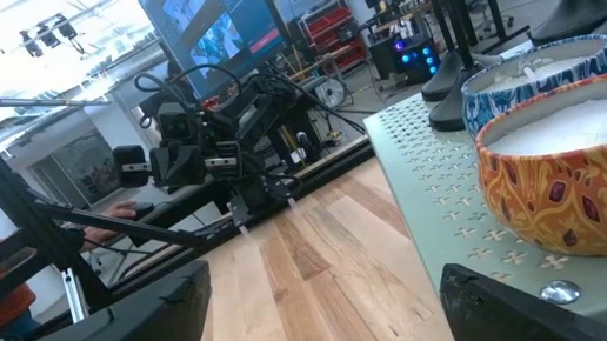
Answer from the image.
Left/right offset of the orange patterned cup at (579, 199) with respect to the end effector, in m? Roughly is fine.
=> 0.07 m to the right.
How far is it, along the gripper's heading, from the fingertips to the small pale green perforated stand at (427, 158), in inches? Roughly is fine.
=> 5 in.
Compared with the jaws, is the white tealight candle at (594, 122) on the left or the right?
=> Right.
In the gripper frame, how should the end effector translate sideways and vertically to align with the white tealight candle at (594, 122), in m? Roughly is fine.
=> 0.08 m to the right, 0.04 m up.
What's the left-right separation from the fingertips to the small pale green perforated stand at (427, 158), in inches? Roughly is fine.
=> 3 in to the right.
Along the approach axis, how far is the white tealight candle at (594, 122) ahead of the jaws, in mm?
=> 22 mm.
